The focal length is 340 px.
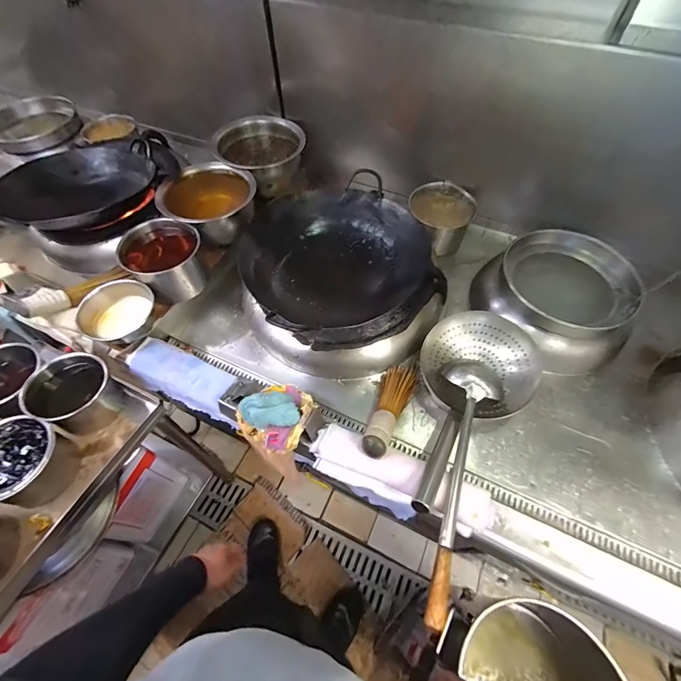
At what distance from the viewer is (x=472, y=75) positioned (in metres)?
1.03

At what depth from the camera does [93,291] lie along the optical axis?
0.81 meters

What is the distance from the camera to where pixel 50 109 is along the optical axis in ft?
4.45

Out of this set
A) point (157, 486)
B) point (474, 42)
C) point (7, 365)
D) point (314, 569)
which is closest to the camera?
point (7, 365)

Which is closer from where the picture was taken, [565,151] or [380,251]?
[380,251]

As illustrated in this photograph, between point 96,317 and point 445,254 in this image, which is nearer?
point 96,317

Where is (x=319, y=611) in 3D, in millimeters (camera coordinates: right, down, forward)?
(-72, 944, 1178)

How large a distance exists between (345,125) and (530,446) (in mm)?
1232

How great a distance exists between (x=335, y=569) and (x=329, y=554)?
0.05 metres

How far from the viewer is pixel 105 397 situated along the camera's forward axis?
2.619ft

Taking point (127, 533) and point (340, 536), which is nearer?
point (127, 533)

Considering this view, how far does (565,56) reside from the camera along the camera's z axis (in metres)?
0.89

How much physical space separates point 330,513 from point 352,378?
771 millimetres

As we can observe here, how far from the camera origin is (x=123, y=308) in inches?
34.08

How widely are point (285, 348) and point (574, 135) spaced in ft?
3.32

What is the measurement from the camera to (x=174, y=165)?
115.0 cm

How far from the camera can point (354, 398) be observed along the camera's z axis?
85.0 cm

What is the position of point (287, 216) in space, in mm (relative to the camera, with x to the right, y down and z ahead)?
(-138, -326, 887)

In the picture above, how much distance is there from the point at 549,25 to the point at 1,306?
162.0cm

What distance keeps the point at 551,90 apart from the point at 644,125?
0.833 ft

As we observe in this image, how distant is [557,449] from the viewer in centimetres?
75.2

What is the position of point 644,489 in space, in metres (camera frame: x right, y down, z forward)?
(0.631, 0.310, 0.701)

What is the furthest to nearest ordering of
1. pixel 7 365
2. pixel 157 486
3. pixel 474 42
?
1. pixel 157 486
2. pixel 474 42
3. pixel 7 365
